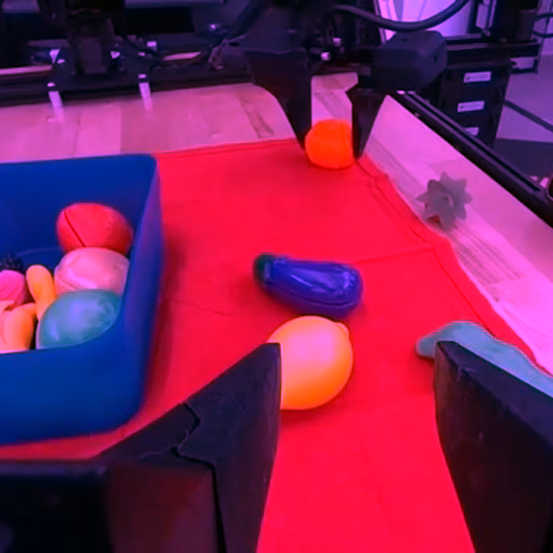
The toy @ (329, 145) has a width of 1.7 inches.
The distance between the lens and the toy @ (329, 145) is 17.6 inches.
